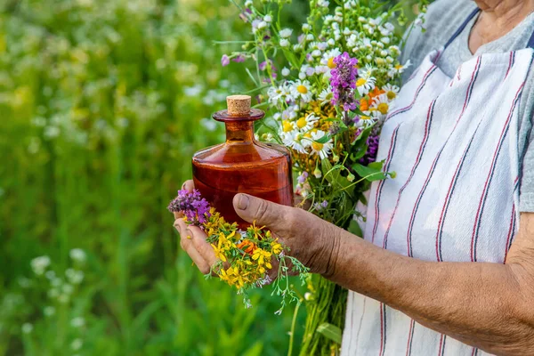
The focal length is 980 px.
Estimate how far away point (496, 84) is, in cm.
108.1
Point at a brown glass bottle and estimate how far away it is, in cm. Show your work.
Pixel: (242, 163)
Edge pixels: (233, 95), (247, 225)
Size in the image = √((247 − 233)² + (225 − 95)²) = 131 px
True size ≈ 13.5 cm
Depth = focal length × true size ÷ size in the image = 980 × 13.5 ÷ 131 = 101.0 cm
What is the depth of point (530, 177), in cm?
101.0
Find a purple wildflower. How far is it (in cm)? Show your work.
Pixel: (344, 81)
Edge pixels: (344, 52), (345, 110)
Size in the image = √((345 − 344)² + (110 − 52)²) = 58 px
True size ≈ 6.0 cm
Depth = focal length × true size ÷ size in the image = 980 × 6.0 ÷ 58 = 101.4 cm
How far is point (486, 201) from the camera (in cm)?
104.8
